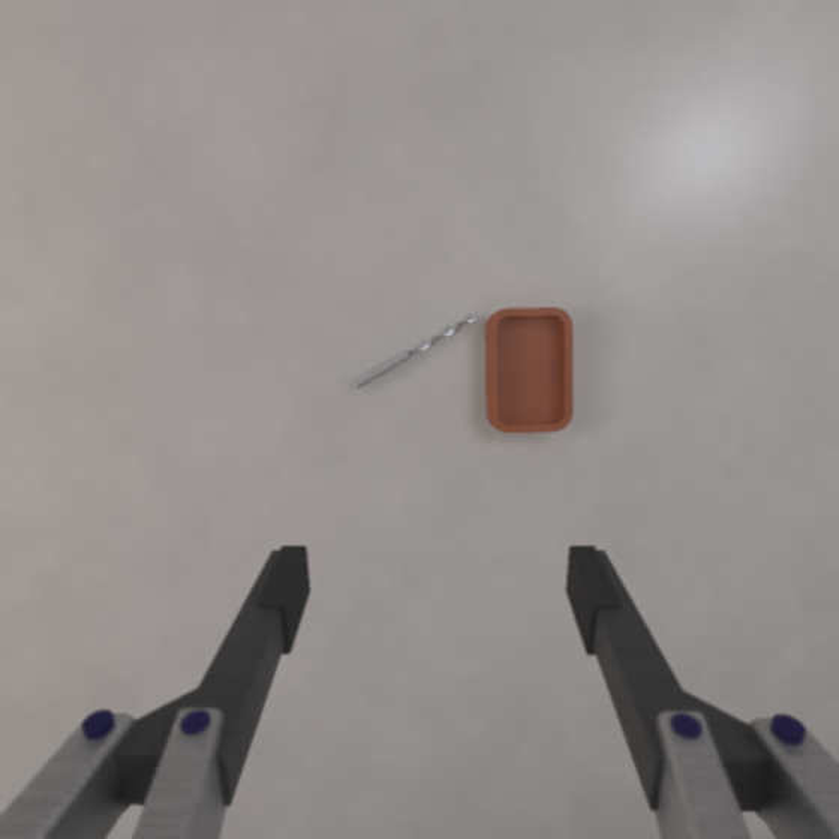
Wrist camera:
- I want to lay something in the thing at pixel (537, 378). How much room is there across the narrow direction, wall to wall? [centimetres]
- 4.0 centimeters
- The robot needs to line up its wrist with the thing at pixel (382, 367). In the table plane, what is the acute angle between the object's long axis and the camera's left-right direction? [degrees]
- 30 degrees
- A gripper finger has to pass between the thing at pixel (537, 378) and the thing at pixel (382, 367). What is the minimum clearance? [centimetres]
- 0.6 centimeters
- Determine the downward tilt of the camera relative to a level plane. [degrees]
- 84 degrees
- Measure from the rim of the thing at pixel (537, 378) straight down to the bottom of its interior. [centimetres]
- 0.8 centimeters
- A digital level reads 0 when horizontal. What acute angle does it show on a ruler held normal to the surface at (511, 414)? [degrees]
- 90 degrees
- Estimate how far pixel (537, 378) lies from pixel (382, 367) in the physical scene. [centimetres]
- 9.1 centimeters
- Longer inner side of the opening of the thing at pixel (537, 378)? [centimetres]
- 6.3 centimeters
